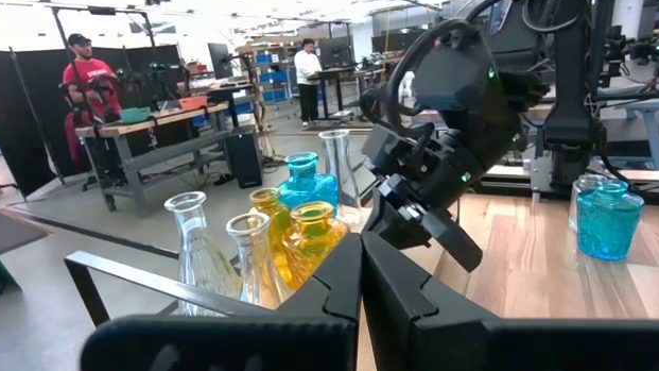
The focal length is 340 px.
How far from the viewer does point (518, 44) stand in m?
0.348

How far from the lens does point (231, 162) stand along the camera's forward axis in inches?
139.70

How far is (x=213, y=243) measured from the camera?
324 millimetres

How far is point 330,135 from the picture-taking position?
520 mm

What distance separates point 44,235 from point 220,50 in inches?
116.40

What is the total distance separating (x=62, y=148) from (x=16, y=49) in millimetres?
1136

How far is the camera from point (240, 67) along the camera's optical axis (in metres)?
4.975

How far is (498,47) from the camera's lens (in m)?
0.361

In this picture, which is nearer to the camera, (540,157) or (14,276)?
(540,157)

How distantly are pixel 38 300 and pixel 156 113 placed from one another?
1870 mm

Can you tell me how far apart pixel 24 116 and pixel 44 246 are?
6.622 ft

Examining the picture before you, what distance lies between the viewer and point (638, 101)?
1488 millimetres

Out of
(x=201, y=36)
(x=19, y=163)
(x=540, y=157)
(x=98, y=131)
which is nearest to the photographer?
(x=540, y=157)

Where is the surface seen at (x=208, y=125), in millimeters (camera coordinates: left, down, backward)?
(1361, -668, -3880)

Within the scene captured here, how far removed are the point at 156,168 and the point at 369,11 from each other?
363.0 cm

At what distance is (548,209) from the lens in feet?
1.947

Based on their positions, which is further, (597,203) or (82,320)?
(82,320)

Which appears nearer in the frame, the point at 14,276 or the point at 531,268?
the point at 531,268

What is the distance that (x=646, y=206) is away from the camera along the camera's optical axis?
56.2cm

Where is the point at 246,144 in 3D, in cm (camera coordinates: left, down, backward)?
(84.0, -41.9, -350.4)

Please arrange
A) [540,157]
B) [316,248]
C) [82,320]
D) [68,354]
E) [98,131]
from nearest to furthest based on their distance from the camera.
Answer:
[316,248], [540,157], [68,354], [82,320], [98,131]

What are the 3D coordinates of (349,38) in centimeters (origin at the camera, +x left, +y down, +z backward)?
(-29.8, -215.8, -507.5)

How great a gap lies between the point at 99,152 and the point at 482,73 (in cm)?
397.0
